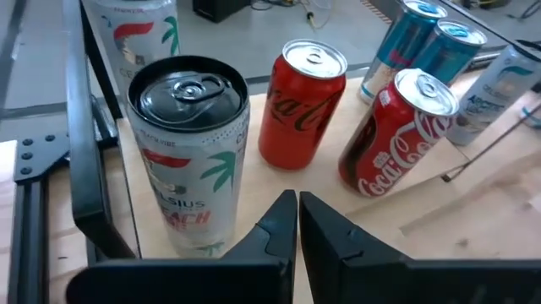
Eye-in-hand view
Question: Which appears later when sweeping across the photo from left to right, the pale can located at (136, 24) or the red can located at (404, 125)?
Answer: The red can

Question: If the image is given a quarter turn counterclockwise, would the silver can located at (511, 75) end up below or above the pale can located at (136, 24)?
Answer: Above

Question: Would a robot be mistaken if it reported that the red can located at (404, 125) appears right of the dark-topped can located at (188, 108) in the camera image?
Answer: No

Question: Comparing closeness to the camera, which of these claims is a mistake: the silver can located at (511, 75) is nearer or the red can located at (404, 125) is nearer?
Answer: The silver can is nearer

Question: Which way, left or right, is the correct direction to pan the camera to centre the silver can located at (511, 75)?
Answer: Right

